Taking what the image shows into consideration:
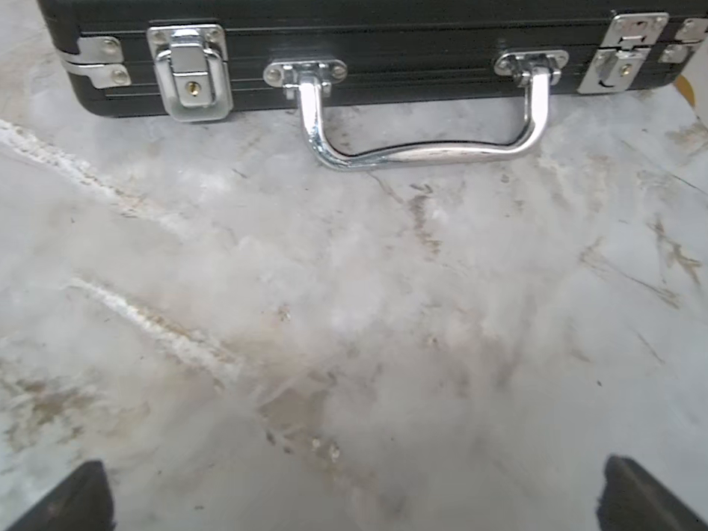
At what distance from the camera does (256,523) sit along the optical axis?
151 mm

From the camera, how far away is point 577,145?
9.36 inches

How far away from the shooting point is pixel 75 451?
15.6cm

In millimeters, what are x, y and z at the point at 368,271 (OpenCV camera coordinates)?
(5, 1, 194)

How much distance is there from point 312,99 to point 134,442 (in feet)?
0.428

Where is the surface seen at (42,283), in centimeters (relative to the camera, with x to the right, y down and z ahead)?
(-10.9, 0.5, 18.1)

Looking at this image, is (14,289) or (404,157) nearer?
(14,289)

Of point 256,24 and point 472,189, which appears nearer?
point 256,24

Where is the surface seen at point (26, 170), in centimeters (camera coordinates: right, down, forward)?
(-13.4, -3.7, 20.5)

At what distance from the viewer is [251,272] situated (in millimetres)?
189

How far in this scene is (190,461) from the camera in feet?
0.515

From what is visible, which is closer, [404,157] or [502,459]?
[502,459]

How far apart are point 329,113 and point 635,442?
6.73 inches

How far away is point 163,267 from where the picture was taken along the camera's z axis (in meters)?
0.188

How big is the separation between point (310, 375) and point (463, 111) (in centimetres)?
14.0

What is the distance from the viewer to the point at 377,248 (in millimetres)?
200

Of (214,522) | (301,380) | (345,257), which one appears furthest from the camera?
(345,257)

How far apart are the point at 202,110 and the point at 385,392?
132 millimetres

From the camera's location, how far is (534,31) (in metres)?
0.206

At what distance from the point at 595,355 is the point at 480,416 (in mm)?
50

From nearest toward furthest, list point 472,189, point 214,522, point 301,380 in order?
point 214,522
point 301,380
point 472,189

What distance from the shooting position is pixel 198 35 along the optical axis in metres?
0.184

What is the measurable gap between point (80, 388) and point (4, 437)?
22 mm
